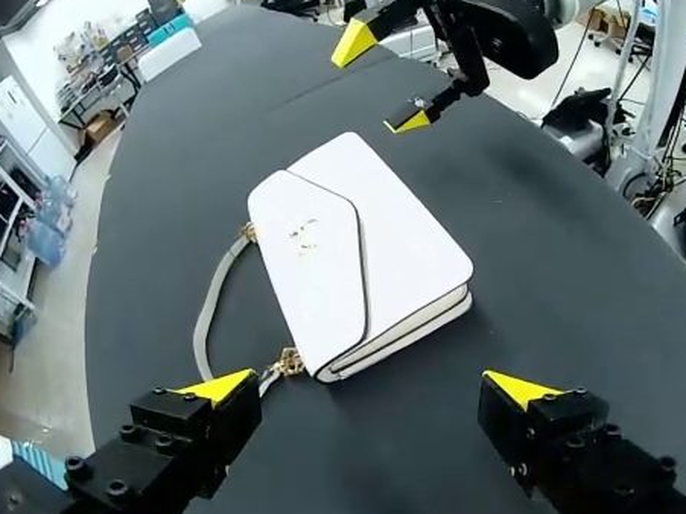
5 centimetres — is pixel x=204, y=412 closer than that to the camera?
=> nope
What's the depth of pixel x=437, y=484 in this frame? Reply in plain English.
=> Seen from the camera, pixel x=437, y=484 lies at a depth of 18.1 centimetres.
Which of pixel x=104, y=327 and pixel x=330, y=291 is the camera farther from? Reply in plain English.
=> Comparing pixel x=330, y=291 and pixel x=104, y=327, the more distant object is pixel x=104, y=327.
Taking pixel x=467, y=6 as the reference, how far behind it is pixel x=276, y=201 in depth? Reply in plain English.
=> The camera's distance to pixel x=276, y=201 is greater than its distance to pixel x=467, y=6 by 10.4 centimetres.
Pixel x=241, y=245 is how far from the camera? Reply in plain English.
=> The distance from the camera to pixel x=241, y=245 is 35.0 centimetres.
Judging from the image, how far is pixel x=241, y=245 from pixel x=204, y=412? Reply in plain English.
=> Pixel x=241, y=245 and pixel x=204, y=412 are 29.9 centimetres apart.
